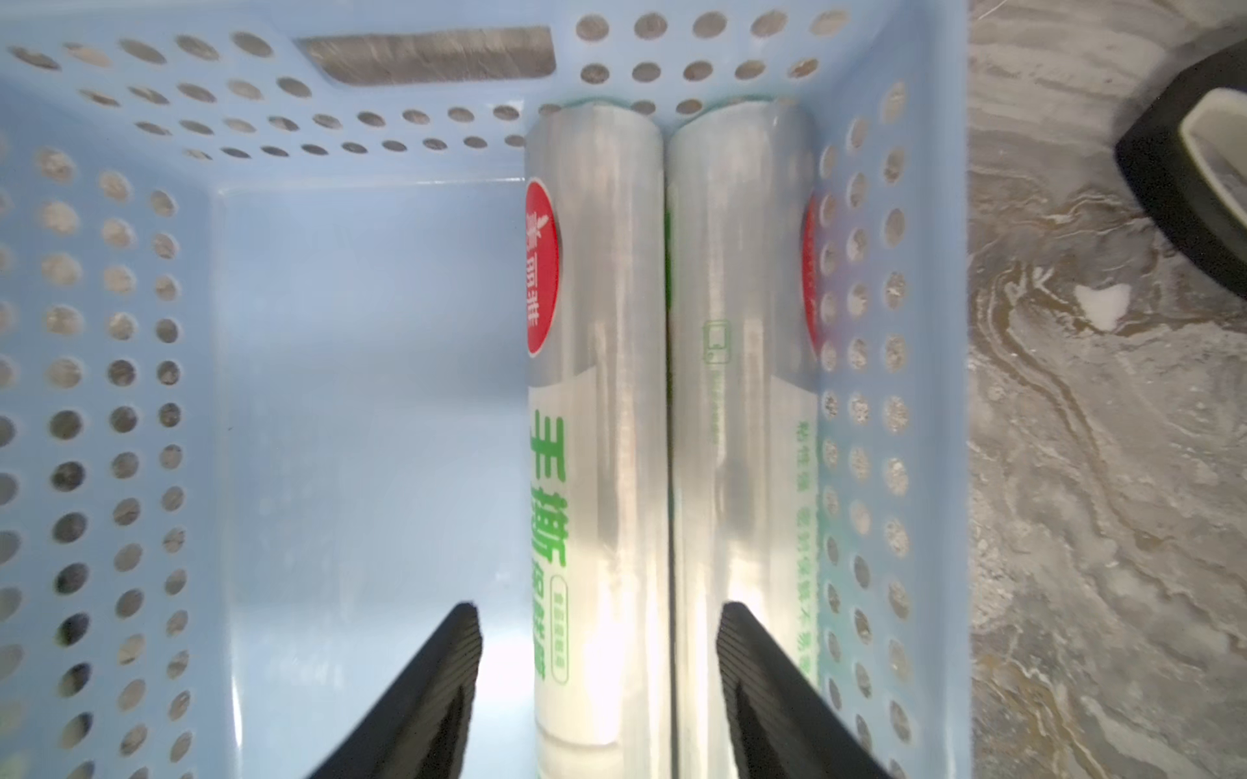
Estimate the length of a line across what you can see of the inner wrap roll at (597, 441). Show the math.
Physical span ≈ 4.4 cm
Opposite edges: (530, 442), (666, 440)
Apparent span = √((666 − 530)² + (442 − 440)²) = 136 px
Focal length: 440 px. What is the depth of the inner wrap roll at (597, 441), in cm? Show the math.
Distance = focal length × physical span ÷ apparent span = 440 × 4.4 ÷ 136 = 14.2 cm
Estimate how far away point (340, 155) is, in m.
0.161
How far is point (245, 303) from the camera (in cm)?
17.9
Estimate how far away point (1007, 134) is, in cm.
17.9
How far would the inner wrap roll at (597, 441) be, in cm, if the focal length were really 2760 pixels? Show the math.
Distance = focal length × physical span ÷ apparent span = 2760 × 4.4 ÷ 136 = 89.3 cm
